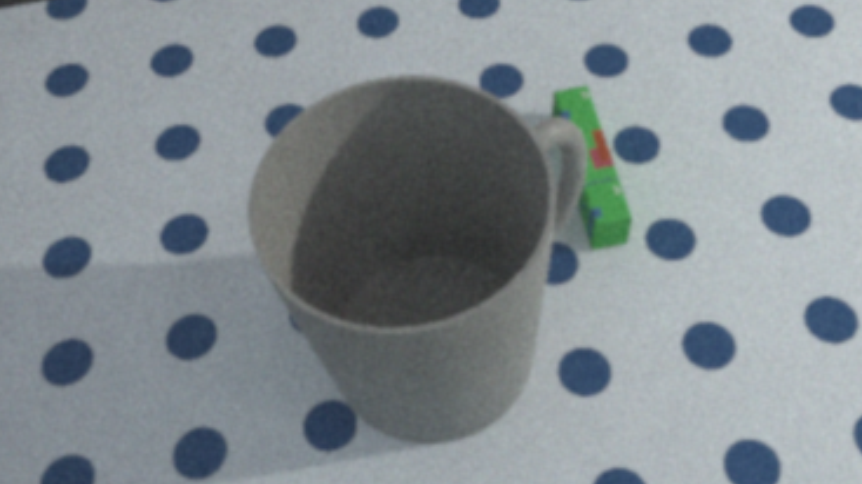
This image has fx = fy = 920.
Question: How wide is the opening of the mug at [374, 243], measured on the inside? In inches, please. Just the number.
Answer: 3.8

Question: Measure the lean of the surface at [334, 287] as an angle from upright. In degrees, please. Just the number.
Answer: 3

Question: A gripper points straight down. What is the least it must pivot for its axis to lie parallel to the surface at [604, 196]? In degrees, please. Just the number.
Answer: 90

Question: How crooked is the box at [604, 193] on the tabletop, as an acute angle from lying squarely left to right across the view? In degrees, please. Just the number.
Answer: 80

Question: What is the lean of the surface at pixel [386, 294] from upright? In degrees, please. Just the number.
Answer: 90

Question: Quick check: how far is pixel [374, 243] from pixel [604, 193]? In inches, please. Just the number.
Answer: 4.0

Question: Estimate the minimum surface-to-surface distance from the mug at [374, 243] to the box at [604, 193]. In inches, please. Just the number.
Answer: 0.7

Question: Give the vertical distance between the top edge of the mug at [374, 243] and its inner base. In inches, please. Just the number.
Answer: 4.3

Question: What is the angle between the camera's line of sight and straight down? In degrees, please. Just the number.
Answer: 32

